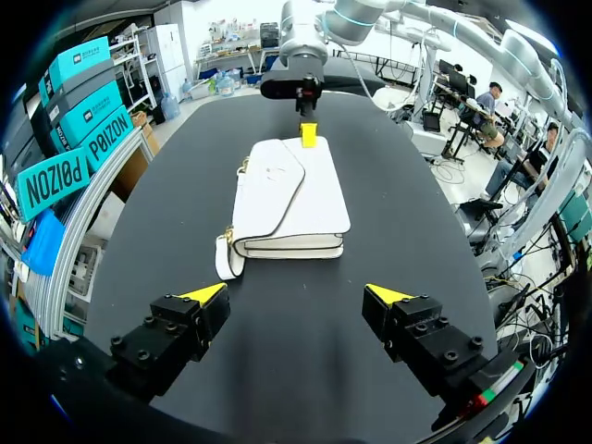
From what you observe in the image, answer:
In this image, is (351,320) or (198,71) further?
(198,71)

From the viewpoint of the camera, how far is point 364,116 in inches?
20.68

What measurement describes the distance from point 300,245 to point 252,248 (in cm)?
6.0

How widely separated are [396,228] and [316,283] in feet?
0.510

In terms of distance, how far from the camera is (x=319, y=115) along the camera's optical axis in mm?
519

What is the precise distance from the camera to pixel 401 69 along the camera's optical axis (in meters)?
2.976

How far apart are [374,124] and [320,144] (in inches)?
11.54

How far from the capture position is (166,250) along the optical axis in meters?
0.262

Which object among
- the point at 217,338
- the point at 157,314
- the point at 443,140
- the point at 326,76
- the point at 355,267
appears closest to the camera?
the point at 157,314

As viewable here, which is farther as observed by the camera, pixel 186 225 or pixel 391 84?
pixel 391 84

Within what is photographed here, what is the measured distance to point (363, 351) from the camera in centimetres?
18.1

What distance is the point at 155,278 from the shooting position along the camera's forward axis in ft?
0.761

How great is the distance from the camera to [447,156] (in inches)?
63.05

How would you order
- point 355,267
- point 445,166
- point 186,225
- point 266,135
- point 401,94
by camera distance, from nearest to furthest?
point 355,267, point 186,225, point 266,135, point 445,166, point 401,94

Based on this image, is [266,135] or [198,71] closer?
[266,135]

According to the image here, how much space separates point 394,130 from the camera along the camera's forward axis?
0.475 meters

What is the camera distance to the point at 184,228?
286mm

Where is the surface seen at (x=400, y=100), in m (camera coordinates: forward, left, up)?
(2.572, -1.812, 2.087)

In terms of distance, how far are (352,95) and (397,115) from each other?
1399 millimetres

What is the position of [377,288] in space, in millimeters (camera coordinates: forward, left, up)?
(102, -48, -39)

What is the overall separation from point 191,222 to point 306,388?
0.293 meters

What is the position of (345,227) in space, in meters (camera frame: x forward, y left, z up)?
(0.214, -0.056, -0.007)

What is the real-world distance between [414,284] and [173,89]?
166.39 inches
